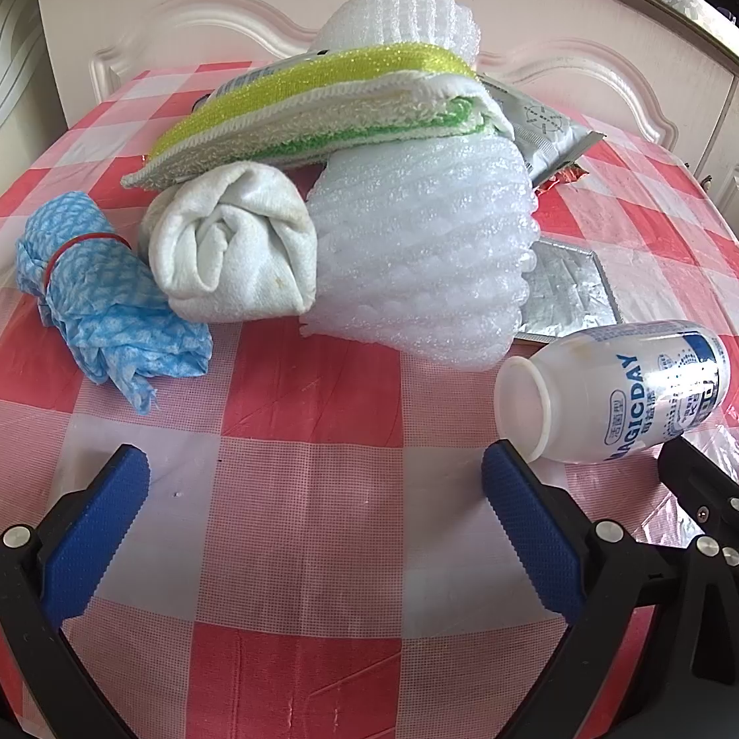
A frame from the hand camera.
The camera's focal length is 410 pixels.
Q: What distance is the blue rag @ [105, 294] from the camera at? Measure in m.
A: 0.102
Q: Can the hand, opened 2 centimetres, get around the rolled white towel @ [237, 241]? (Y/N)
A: N.
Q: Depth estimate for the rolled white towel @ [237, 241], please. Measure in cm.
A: 8.2
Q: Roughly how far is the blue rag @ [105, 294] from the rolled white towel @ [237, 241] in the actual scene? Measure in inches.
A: 1.9
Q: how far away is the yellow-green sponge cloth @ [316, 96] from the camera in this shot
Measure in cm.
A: 8.9
